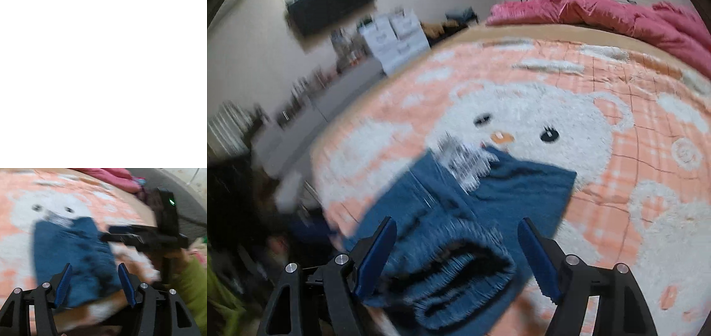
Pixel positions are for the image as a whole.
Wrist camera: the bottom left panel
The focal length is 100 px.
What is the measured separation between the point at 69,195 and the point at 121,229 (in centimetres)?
29.7

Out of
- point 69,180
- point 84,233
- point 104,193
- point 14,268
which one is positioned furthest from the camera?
point 104,193

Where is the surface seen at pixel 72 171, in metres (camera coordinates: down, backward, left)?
(-0.695, -0.659, 0.261)

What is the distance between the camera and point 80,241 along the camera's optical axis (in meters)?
0.218

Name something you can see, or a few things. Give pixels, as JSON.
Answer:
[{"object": "green sleeve", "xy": [203, 292]}, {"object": "grey headboard", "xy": [186, 201]}]

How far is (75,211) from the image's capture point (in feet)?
1.079

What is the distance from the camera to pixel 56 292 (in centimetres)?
7.0

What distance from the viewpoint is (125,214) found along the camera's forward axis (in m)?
0.509

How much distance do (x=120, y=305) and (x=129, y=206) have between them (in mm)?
620

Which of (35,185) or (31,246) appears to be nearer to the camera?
(31,246)

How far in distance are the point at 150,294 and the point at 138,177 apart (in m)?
1.964

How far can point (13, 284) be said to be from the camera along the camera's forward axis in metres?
0.121

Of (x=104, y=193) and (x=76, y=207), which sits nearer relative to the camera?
(x=76, y=207)

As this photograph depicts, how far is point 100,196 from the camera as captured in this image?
0.509 meters

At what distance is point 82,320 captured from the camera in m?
0.164

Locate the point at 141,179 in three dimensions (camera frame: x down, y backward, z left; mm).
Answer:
(-1177, -1315, -669)

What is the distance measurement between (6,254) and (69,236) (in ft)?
0.470

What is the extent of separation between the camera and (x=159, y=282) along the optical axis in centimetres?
33.3
